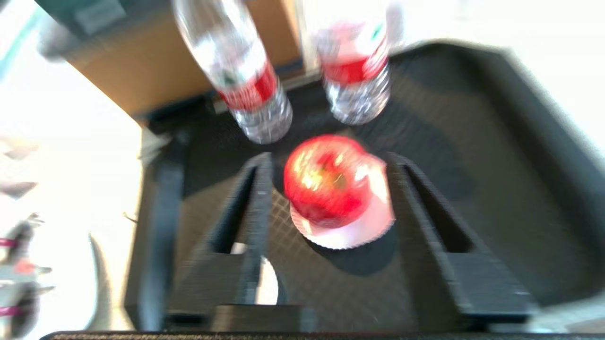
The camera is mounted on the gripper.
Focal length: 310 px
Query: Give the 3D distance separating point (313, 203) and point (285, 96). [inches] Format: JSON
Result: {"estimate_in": 8}
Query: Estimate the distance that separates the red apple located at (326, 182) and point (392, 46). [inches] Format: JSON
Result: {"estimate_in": 11}
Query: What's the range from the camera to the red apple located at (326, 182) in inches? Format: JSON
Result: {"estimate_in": 10}
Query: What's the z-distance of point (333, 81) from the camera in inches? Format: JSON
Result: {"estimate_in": 13}
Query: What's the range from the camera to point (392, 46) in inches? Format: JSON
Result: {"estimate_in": 17}
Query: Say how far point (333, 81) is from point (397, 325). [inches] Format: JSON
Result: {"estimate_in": 10}
